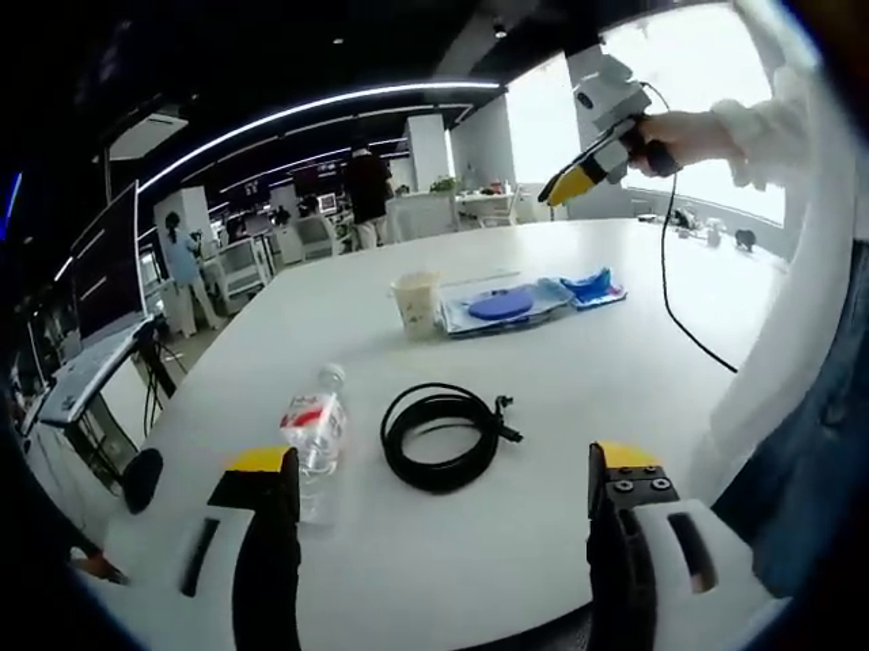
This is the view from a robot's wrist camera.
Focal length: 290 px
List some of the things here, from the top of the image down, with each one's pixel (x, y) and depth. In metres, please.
green potted plant: [448, 183]; 3.607 m
blue wet wipes package: [596, 290]; 0.472 m
paper cup: [416, 293]; 0.377 m
blue wet wipes package: [547, 294]; 0.453 m
coiled black cable: [460, 403]; 0.276 m
clear plastic bottle: [314, 422]; 0.212 m

